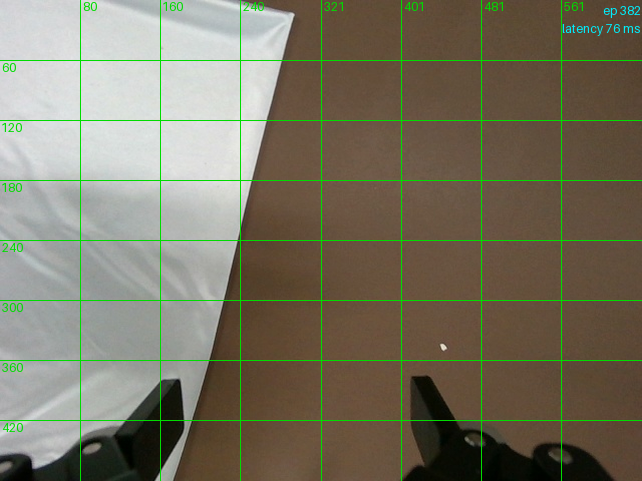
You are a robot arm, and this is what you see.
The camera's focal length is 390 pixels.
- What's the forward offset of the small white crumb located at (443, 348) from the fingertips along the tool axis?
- About 347 millimetres along the axis.
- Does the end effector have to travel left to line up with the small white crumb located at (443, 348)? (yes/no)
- no
